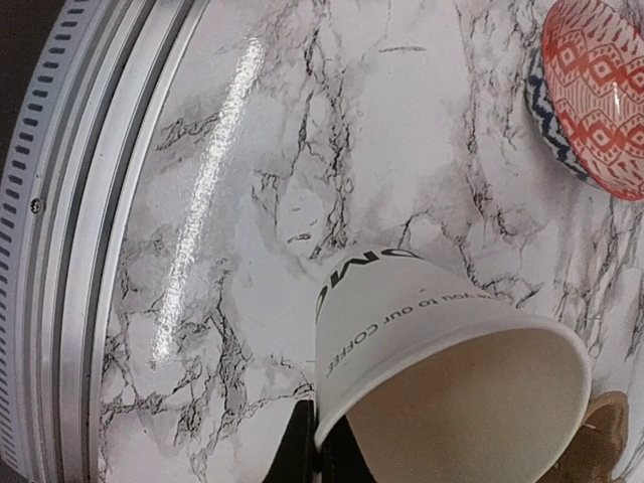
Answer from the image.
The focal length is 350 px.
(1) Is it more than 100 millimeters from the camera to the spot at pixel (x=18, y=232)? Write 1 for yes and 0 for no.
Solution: 1
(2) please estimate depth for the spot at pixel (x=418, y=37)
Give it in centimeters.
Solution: I'd estimate 17.5 centimeters.
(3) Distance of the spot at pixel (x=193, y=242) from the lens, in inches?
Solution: It's 7.2 inches away.
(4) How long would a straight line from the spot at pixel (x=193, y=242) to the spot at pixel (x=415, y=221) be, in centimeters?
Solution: My estimate is 12.1 centimeters.
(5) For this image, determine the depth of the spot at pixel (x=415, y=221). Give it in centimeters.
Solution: Estimated at 18.3 centimeters.
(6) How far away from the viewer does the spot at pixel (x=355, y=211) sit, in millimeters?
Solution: I'd say 183 millimeters.
